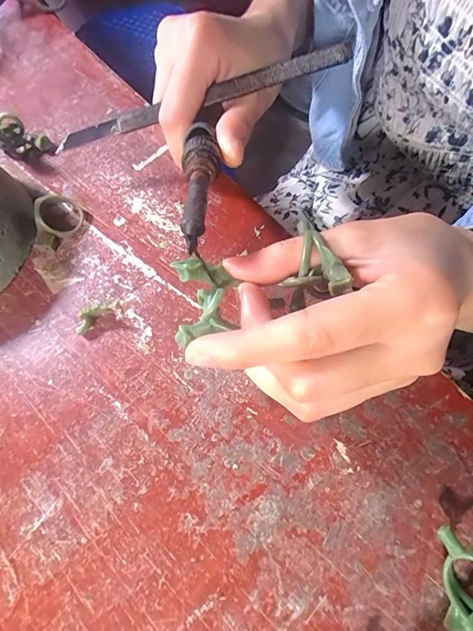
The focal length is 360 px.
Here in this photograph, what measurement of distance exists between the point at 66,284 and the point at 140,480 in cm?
11.2

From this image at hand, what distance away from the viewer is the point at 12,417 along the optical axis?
0.175 m

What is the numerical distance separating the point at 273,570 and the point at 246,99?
225 millimetres

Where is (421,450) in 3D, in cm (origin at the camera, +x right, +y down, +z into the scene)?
(8.2, 6.0, 16.1)

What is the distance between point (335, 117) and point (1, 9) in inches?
11.73

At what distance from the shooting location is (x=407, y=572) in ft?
0.472

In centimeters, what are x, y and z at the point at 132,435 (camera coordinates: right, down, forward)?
(-4.8, 5.6, 16.9)

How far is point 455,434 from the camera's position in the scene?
163 millimetres

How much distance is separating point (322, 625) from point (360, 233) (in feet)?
0.501

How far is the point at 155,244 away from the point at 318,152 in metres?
0.257

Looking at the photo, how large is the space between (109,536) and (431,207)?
0.313 m

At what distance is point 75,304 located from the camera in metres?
0.198

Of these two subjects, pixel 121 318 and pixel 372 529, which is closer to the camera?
pixel 372 529

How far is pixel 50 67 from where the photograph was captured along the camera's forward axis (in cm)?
27.6

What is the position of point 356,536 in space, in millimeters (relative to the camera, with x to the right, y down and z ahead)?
(50, 91, 149)

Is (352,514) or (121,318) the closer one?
(352,514)

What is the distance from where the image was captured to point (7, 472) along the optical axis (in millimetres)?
165

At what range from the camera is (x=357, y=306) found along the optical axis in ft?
0.379

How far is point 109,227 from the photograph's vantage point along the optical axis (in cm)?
21.7

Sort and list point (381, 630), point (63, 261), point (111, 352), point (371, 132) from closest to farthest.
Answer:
point (381, 630) < point (111, 352) < point (63, 261) < point (371, 132)

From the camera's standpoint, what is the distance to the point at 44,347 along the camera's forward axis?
188mm

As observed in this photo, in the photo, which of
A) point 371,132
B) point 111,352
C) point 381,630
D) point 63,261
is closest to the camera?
point 381,630

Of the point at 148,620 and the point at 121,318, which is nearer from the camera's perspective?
the point at 148,620
